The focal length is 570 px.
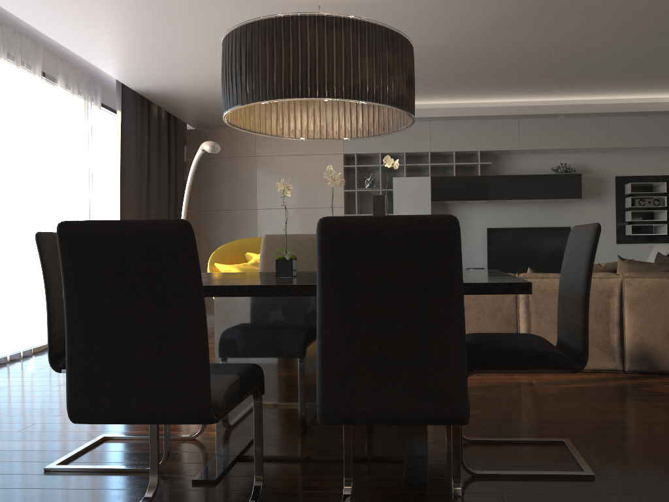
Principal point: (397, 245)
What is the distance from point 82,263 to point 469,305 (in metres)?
2.89

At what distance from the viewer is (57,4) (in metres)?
3.78

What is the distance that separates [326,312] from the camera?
1.52 meters

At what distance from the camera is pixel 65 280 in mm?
1550

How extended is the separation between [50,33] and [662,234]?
7.11m

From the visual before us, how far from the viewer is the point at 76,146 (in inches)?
222

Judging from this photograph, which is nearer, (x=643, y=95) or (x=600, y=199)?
(x=643, y=95)

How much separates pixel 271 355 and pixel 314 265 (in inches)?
39.4

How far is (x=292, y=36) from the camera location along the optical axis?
204cm

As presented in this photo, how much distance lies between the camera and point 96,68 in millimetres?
5698

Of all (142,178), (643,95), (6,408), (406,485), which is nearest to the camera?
(406,485)

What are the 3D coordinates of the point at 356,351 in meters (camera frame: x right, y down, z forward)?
(-0.11, 0.28, 1.52)

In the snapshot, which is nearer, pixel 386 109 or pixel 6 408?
pixel 386 109

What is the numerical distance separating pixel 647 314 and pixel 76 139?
537 centimetres

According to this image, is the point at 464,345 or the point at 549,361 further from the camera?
the point at 549,361

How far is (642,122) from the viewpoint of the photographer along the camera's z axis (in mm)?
7285

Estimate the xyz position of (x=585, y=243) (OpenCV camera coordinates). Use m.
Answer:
(0.73, -0.01, 2.22)

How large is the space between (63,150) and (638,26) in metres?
5.06

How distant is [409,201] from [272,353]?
5186mm

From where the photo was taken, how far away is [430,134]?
743cm

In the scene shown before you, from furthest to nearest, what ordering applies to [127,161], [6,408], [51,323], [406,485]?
[127,161] → [6,408] → [51,323] → [406,485]

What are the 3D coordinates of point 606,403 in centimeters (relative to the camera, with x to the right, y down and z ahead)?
(115, 87, 317)

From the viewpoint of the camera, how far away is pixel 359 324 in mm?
1516
